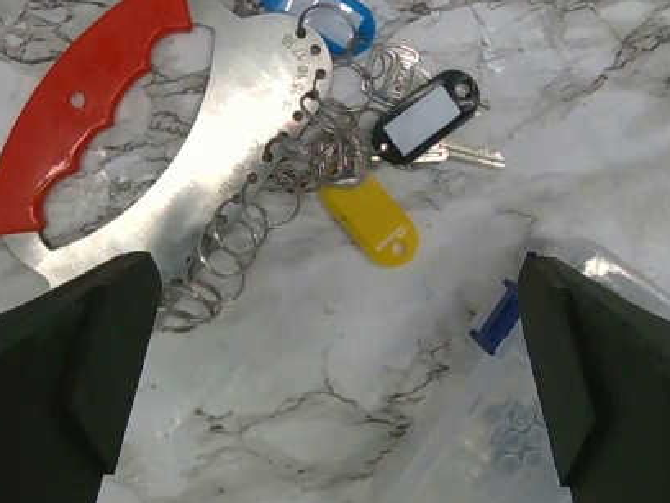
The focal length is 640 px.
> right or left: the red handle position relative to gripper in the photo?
Left
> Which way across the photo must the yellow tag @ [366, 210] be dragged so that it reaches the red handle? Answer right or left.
Left
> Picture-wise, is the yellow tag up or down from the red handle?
Down
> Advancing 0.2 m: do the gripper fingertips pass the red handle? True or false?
True
